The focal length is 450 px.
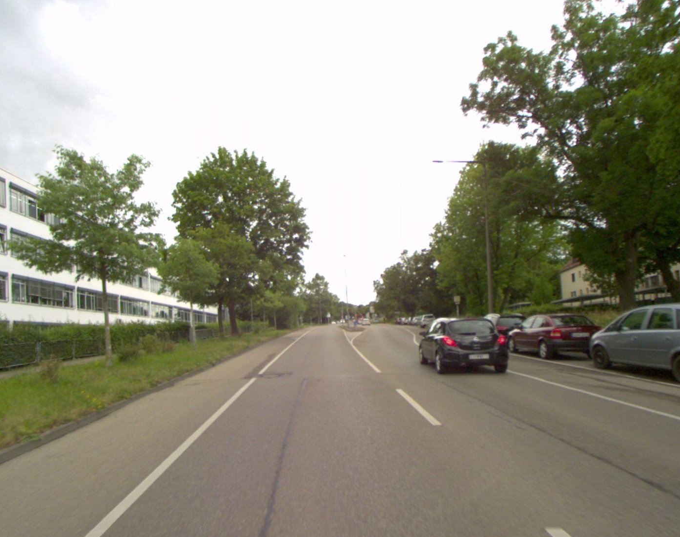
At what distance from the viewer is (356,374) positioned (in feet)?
40.3

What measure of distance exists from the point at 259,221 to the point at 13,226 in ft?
65.1

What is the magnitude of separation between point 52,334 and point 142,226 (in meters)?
9.13

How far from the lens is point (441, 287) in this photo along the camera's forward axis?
44.4 meters

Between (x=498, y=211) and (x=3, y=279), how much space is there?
35.7 metres

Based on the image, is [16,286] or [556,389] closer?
[556,389]

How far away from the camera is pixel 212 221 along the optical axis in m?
34.3

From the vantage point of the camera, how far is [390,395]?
899 centimetres

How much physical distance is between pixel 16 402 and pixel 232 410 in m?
3.62

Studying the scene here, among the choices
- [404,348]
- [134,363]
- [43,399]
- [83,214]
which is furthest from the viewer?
[404,348]

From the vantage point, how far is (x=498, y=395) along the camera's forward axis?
342 inches

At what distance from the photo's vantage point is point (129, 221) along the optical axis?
12.0 metres

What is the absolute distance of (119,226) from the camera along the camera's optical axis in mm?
12329

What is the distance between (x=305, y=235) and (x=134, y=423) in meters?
27.6

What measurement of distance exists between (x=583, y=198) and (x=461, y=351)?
52.5 feet

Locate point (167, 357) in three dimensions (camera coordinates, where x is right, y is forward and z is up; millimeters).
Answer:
(-6164, 15207, -3164)

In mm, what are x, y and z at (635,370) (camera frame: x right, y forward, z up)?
(6712, 10410, -2380)

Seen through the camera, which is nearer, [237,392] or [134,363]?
[237,392]

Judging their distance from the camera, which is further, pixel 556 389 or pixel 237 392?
pixel 237 392

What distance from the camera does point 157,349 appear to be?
15636mm

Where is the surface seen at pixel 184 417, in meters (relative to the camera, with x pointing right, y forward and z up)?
(-2.74, 7.39, -2.61)

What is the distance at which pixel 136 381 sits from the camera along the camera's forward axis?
10.5 meters

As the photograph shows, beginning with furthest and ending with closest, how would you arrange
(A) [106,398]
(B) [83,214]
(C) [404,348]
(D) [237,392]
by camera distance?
(C) [404,348] → (B) [83,214] → (D) [237,392] → (A) [106,398]
